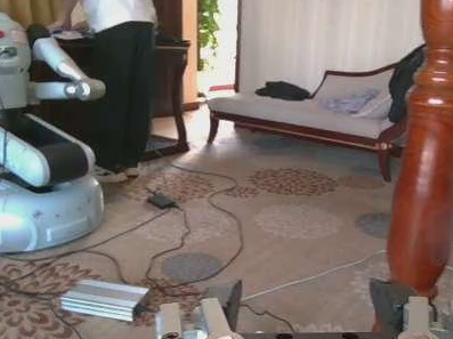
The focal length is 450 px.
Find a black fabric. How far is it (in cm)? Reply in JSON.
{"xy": [123, 47], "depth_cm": 243.3}
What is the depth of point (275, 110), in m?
3.393
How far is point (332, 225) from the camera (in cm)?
227.4
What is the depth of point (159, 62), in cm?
324.9
